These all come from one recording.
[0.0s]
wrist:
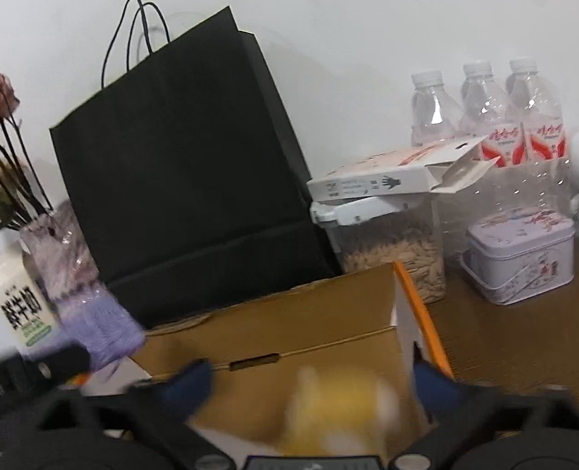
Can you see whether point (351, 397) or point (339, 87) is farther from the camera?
Of point (351, 397) and point (339, 87), the one with the larger depth is point (339, 87).
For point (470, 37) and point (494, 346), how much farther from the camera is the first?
Measured from the camera, point (470, 37) sits behind point (494, 346) by 0.080 m.
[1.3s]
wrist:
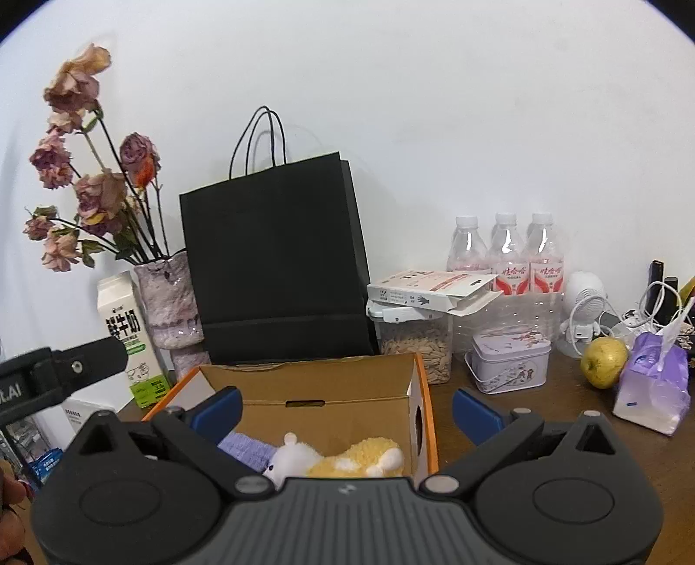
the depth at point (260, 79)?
The depth of point (260, 79) is 0.420 m.
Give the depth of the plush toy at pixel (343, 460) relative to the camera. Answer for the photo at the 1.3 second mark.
Along the camera's viewing axis, the plush toy at pixel (343, 460) is 0.260 m out.
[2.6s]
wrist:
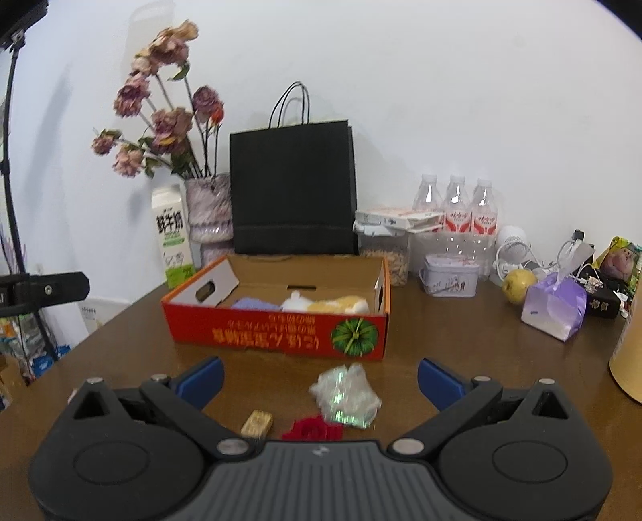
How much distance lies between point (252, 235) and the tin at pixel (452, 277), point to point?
The tin at pixel (452, 277) lies at a distance from point (252, 235) of about 0.405 m.
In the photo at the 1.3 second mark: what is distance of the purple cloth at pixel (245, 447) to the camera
The camera depth at the purple cloth at pixel (245, 447) is 0.351 m.
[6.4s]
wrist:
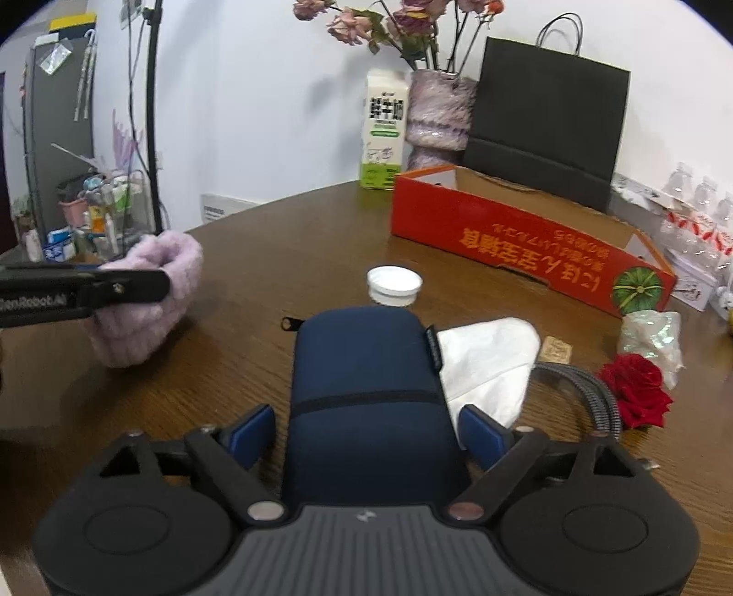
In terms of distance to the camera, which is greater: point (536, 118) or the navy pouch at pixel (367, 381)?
Of the pair point (536, 118) and the navy pouch at pixel (367, 381), the one farther out is point (536, 118).
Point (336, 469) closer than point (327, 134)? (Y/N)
Y.
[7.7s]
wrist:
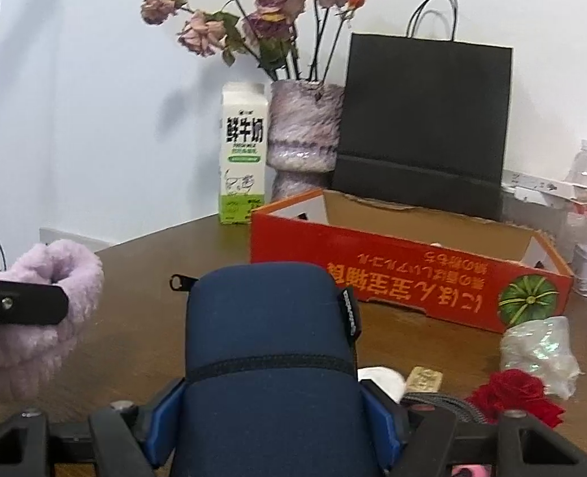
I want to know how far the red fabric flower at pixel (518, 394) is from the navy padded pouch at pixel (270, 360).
The direct distance between the red fabric flower at pixel (518, 394) and the navy padded pouch at pixel (270, 360) works out to 0.169 m.
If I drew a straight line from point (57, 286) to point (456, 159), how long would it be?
The Euclidean distance from point (57, 286) to point (456, 159) measures 0.541 m.
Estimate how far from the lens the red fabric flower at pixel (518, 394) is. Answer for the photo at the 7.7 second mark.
The red fabric flower at pixel (518, 394) has a depth from the camera of 0.205 m.
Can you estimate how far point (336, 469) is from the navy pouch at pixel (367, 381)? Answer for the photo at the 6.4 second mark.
The direct distance between the navy pouch at pixel (367, 381) and point (336, 469) works out to 0.039 m.
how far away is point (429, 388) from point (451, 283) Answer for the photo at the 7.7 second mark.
The real-world distance between point (451, 283) and point (429, 388) is approximately 0.143 m.
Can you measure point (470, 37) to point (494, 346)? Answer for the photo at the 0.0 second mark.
distance from point (470, 37) to point (494, 346) is roughly 0.341 m
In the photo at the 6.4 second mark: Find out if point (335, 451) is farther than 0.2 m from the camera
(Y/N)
N.
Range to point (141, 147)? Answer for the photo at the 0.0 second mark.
Relative to the camera, point (141, 147) sits at a depth of 0.299 m.
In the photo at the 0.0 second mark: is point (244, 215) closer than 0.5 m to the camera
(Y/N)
Y.
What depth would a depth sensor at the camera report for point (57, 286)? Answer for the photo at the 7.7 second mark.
The camera's distance to point (57, 286) comes out to 0.174 m.
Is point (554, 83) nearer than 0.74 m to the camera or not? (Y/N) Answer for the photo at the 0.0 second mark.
Y.
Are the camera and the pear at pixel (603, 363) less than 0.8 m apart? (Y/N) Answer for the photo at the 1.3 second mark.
Y.
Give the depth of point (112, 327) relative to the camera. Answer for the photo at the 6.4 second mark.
Looking through the camera, point (112, 327) is about 0.152 m away.
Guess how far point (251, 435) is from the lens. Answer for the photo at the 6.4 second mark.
The camera sees point (251, 435) at a depth of 0.111 m.
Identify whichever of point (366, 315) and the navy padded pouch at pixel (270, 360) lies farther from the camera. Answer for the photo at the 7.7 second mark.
In terms of distance to the camera, between point (366, 315) and the navy padded pouch at pixel (270, 360) the larger belongs to point (366, 315).
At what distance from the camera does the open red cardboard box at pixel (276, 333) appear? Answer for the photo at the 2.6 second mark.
The camera is separated from the open red cardboard box at pixel (276, 333) by 0.381 m.
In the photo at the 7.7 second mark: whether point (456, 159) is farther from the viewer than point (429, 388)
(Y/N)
Y.
